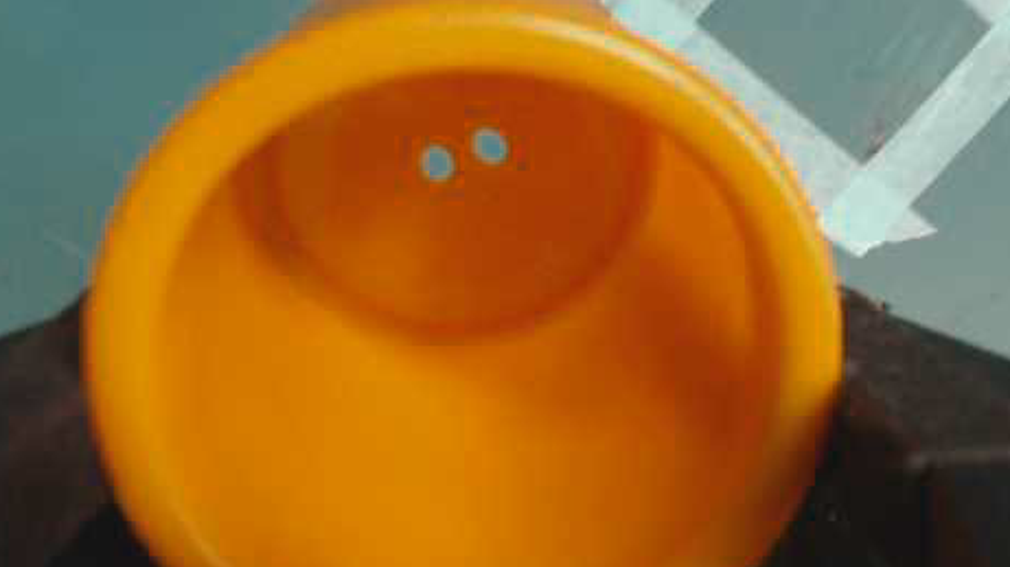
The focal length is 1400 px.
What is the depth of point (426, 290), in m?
0.164
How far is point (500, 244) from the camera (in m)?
0.166
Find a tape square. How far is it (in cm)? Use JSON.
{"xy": [873, 22], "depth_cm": 24.9}
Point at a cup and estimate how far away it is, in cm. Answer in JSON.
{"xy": [467, 375], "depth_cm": 15.6}
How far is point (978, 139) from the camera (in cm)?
25.5
